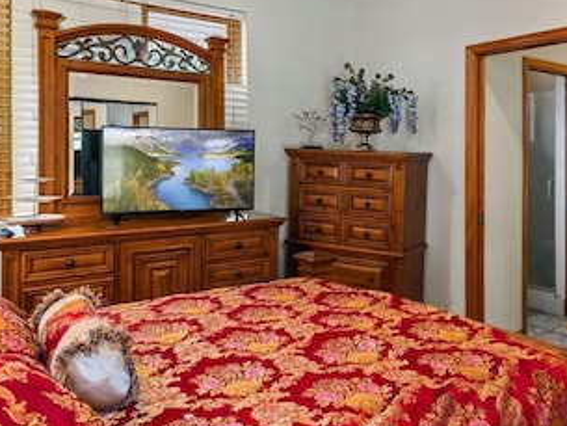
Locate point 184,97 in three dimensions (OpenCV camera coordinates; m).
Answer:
(-0.66, -0.81, 3.95)

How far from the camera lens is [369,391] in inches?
59.5

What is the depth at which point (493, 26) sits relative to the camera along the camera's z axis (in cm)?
350

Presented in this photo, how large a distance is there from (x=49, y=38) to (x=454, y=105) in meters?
2.64

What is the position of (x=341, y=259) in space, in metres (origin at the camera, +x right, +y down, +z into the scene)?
(0.43, 0.32, 4.04)

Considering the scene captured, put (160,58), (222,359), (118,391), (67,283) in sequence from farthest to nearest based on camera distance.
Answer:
(160,58)
(67,283)
(222,359)
(118,391)

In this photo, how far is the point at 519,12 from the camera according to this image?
3.32 metres

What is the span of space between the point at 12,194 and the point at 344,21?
9.24ft

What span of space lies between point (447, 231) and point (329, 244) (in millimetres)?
860

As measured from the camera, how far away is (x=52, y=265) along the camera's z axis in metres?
3.17

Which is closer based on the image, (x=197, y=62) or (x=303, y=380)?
(x=303, y=380)

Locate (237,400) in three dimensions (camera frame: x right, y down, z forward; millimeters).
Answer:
(-108, 472, 1509)

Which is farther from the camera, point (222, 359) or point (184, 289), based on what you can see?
point (184, 289)

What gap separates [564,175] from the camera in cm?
448

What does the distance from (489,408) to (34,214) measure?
9.47 ft

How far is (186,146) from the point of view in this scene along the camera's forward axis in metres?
3.73

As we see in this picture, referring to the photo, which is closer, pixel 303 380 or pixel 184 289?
pixel 303 380

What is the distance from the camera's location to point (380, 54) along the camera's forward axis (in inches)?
174

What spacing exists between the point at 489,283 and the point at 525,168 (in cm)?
91

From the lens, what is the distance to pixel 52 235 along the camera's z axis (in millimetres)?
3167

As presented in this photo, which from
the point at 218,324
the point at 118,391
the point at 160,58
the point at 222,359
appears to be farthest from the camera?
the point at 160,58

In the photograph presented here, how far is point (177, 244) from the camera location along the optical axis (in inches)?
139

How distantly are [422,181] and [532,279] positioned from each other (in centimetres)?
179
